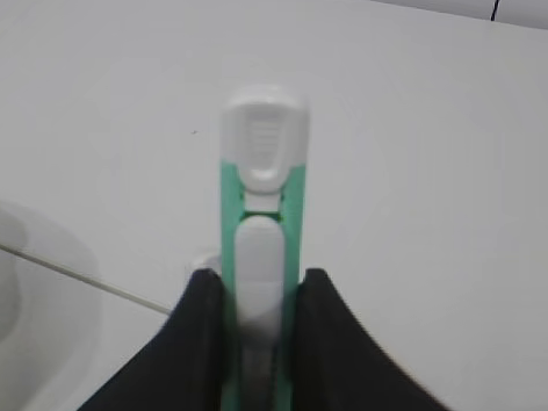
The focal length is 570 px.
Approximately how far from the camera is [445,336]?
11.92 inches

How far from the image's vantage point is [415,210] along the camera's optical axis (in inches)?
15.22

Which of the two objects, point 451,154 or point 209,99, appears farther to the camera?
point 209,99

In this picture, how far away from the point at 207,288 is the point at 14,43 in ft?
1.867

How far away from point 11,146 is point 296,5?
43.2 cm

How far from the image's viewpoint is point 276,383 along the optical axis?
11.0 centimetres

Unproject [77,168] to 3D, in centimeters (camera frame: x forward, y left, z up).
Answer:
(40.6, 14.1, 2.6)

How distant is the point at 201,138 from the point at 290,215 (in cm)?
35.6

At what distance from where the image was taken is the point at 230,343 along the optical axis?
10.8cm

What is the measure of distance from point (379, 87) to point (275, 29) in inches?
6.90

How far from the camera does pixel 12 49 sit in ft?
1.868

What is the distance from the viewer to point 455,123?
19.13 inches

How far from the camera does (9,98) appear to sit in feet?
1.600

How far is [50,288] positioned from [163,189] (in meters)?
0.105

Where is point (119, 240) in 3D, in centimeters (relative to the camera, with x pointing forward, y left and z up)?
(34.8, 9.4, -2.1)

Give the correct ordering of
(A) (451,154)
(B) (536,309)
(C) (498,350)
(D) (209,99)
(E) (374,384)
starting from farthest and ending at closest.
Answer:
(D) (209,99) > (A) (451,154) > (B) (536,309) > (C) (498,350) > (E) (374,384)

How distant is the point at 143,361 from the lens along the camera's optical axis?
8.4 centimetres

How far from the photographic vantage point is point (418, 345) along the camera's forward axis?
0.297m

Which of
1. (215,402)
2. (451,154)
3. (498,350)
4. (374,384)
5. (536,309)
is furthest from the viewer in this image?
(451,154)

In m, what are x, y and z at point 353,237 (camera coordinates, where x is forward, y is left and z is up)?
(0.361, -0.050, -0.020)

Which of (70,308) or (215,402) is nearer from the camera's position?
(215,402)

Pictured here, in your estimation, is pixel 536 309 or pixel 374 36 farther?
pixel 374 36

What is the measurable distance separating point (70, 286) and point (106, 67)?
29.2cm
